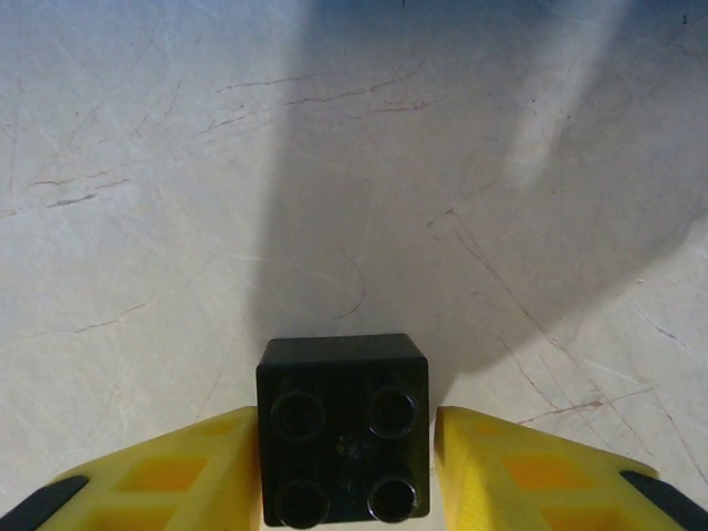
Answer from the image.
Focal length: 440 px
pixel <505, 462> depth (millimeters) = 68
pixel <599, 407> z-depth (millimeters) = 103
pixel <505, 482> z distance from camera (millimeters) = 61
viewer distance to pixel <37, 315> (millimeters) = 93
